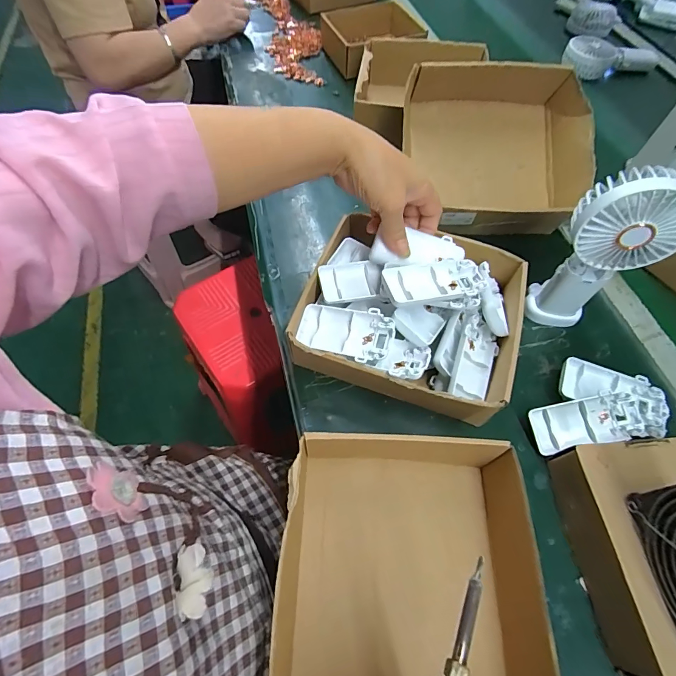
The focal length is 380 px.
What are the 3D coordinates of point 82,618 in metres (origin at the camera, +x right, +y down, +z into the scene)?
(-0.124, 0.136, 0.184)

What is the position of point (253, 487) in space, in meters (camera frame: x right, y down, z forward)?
(-0.105, 0.186, 0.472)

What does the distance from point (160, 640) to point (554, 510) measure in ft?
1.084

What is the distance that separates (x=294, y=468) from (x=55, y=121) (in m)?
0.298

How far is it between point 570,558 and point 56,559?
38.0cm

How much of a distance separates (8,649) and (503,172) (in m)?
0.633

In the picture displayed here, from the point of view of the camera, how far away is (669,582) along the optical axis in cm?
27.1

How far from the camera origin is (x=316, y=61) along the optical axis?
74.7cm

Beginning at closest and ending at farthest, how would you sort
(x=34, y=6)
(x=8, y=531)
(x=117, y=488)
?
(x=8, y=531) < (x=117, y=488) < (x=34, y=6)

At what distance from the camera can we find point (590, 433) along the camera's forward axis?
14.61 inches

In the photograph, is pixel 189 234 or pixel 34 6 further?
pixel 189 234

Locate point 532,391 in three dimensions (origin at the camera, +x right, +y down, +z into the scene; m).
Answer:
(0.208, 0.057, 0.406)

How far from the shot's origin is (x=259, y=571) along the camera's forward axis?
356mm

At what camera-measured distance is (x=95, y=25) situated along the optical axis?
647 mm

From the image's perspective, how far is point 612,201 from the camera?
1.008 ft

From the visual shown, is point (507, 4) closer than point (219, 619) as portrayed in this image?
No

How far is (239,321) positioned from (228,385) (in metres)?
0.138

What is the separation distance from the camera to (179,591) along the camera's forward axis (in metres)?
0.222

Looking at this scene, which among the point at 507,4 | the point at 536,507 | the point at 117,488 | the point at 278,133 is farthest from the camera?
the point at 507,4

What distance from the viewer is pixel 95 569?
7.58 inches

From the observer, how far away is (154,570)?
0.219m

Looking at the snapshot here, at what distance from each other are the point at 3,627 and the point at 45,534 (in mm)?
36

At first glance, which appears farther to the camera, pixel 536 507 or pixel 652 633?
pixel 536 507
